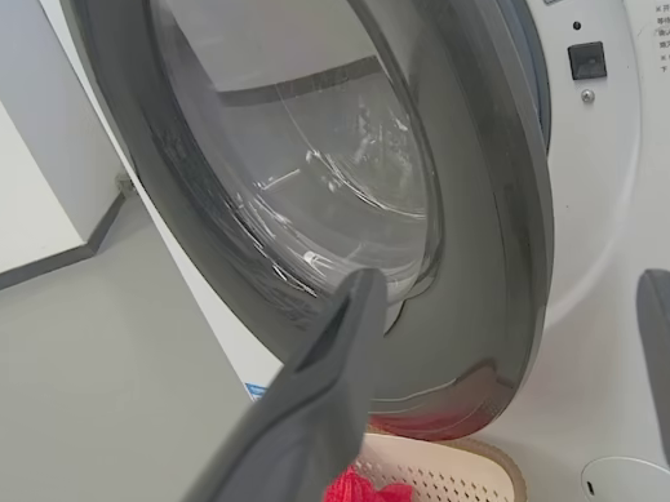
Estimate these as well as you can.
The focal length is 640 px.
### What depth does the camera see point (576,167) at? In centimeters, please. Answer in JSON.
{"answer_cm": 38.8}

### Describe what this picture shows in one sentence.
A gripper is in front of a white front-loading laundry machine with its round, grey-rimmed door open, above a pale basket holding something red.

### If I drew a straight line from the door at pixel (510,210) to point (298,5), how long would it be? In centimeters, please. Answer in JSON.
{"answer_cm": 27.5}

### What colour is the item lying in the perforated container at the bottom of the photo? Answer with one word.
Red

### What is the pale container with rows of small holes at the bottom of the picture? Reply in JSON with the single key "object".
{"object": "basket"}

